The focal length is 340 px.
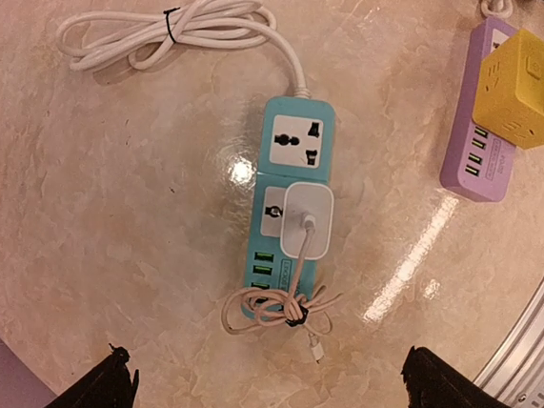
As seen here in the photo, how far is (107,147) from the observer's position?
0.868ft

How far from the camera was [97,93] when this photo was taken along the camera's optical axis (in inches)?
10.40

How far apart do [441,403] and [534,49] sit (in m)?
0.22

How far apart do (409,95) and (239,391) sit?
11.41 inches

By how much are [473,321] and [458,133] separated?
16.5cm

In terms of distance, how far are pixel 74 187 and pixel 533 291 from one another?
1.444 feet

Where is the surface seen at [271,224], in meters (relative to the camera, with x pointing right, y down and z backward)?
(-0.001, 0.014, -0.229)

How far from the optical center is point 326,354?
26.0 cm

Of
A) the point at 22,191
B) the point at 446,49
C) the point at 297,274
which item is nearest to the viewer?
the point at 297,274

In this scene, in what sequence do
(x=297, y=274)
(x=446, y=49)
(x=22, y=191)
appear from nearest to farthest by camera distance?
(x=297, y=274), (x=446, y=49), (x=22, y=191)

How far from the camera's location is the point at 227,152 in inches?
10.22

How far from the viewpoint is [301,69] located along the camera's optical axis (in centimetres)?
24.1

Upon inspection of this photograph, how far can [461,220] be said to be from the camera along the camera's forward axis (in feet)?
0.82

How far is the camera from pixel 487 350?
0.827 ft

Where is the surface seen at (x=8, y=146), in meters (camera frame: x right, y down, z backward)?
(-0.273, -0.061, -0.271)

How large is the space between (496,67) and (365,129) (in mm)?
115

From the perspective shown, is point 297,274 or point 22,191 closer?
point 297,274

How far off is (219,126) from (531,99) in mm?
226

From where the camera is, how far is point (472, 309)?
0.828 ft

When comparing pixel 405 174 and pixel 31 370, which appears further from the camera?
pixel 31 370

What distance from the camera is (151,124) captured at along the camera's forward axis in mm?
262

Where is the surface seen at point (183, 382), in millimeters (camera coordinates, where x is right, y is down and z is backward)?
(-79, 161, -267)
